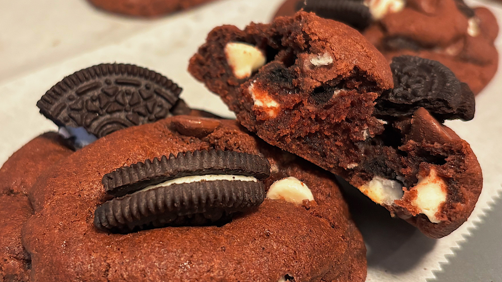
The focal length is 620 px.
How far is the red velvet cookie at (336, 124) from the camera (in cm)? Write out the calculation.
Endpoints: (209, 32), (481, 190)
True span ≈ 8.2 cm
Apparent span = √((481 - 209)² + (190 - 32)²) = 315 px
Distance from the camera = focal length · true span / apparent span = 620 · 8.2 / 315 = 16.1 cm
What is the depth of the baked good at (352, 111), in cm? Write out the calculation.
Endpoints: (212, 29), (482, 186)
True span ≈ 8.1 cm
Apparent span = √((482 - 212)² + (186 - 29)²) = 312 px
Distance from the camera = focal length · true span / apparent span = 620 · 8.1 / 312 = 16.1 cm
